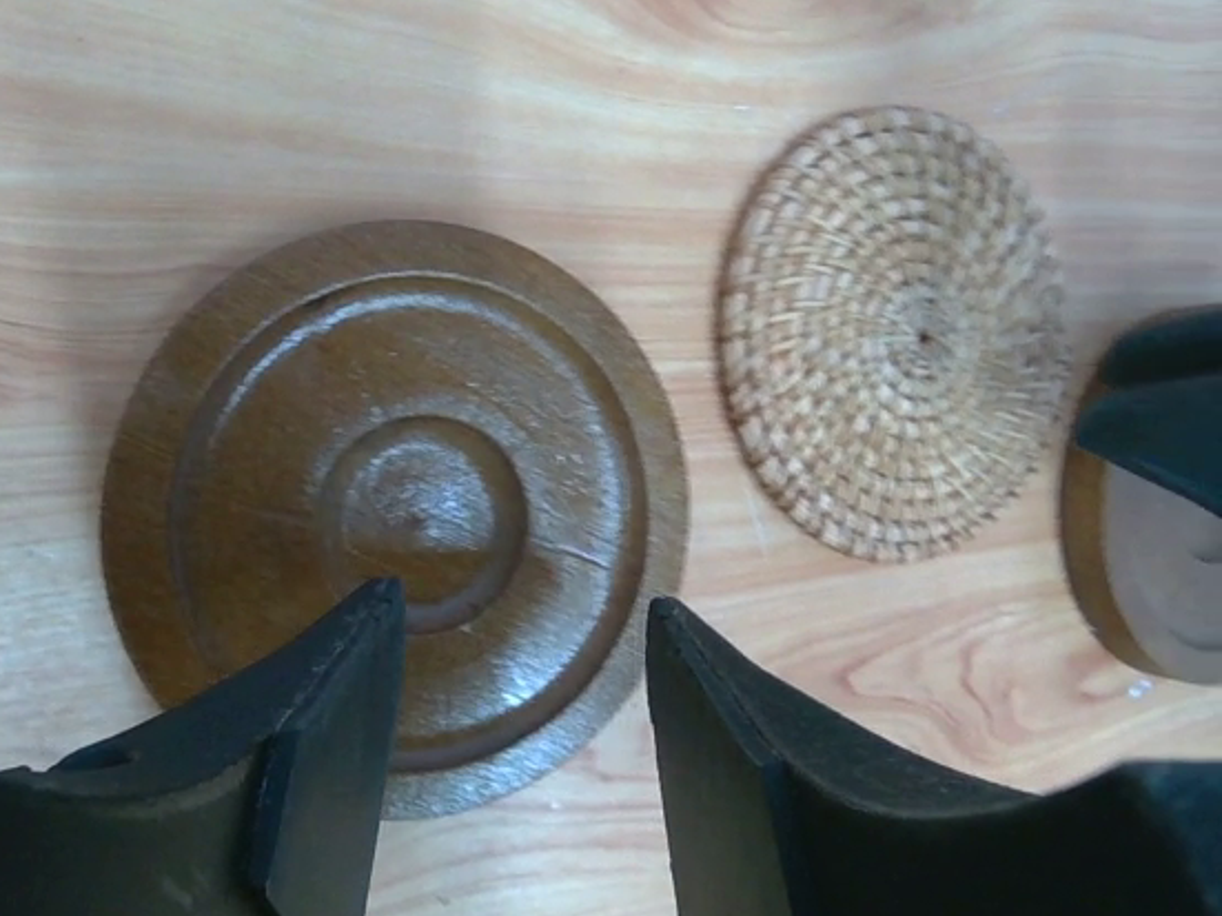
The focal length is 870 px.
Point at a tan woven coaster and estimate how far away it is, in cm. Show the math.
Pixel: (894, 351)
Edge pixels: (875, 110), (909, 559)
Apparent size = √((909 - 875)² + (559 - 110)²) = 450 px
Actual size ≈ 10.7 cm
Depth = focal length · actual size / apparent size = 870 · 10.7 / 450 = 20.7 cm
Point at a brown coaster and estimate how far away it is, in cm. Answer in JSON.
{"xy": [402, 400], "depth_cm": 15.8}
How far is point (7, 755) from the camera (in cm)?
14.5
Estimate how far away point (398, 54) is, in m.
0.16
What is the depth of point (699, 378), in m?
0.19
